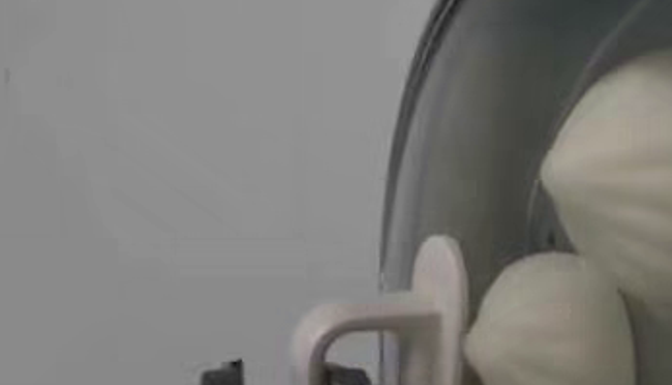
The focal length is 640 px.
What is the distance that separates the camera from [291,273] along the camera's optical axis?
1.600ft

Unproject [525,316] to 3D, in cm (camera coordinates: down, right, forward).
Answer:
(4.9, 7.4, 26.1)

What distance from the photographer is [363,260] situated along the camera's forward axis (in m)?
0.496

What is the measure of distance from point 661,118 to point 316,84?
0.327 metres

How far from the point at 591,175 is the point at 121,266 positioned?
36.8 centimetres

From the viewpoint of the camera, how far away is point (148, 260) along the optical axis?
1.540ft

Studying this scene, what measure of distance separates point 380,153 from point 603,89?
30.4cm

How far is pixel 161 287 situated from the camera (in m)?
0.472

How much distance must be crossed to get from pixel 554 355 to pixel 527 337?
0.040 feet

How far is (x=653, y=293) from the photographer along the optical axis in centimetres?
19.6

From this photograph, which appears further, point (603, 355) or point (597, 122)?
point (603, 355)

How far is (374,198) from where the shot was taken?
0.495 meters

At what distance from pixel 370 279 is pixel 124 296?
0.623 feet

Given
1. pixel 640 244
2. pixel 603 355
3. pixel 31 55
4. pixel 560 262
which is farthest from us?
pixel 31 55

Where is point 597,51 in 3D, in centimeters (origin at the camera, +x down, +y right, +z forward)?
(-5.3, 9.8, 26.0)

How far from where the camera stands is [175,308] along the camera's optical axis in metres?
0.474

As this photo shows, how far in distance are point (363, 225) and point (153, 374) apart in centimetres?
19.9

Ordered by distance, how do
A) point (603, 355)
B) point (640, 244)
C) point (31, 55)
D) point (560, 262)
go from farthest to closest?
1. point (31, 55)
2. point (560, 262)
3. point (603, 355)
4. point (640, 244)

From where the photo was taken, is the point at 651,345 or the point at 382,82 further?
the point at 382,82

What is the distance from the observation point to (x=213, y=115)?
472 millimetres

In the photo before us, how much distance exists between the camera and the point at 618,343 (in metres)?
0.244

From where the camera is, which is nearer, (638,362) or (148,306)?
(638,362)

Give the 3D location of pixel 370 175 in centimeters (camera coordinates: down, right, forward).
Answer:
(-1.3, 2.5, 49.3)
